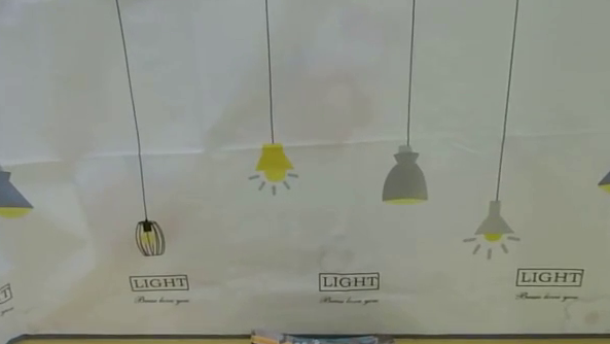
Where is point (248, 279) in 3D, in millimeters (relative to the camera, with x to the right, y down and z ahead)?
(-87, 184, 779)

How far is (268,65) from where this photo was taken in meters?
0.690

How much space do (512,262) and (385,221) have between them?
20.0 centimetres

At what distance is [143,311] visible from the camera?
790mm

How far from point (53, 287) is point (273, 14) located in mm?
563

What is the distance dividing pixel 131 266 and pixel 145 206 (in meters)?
0.117

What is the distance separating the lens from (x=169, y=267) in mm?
768

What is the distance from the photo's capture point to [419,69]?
0.714 m

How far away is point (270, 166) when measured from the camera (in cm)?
73.0

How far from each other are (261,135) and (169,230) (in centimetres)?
20.9

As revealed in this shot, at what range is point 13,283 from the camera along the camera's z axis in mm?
757

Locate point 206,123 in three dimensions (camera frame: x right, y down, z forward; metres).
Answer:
(-0.137, -0.074, 0.705)

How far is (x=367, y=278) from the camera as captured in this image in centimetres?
78.9

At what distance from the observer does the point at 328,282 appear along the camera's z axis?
78.3 cm

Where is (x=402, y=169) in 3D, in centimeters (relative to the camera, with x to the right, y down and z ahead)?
(13.5, -0.2, 74.7)

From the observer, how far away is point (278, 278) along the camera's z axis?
0.776 meters
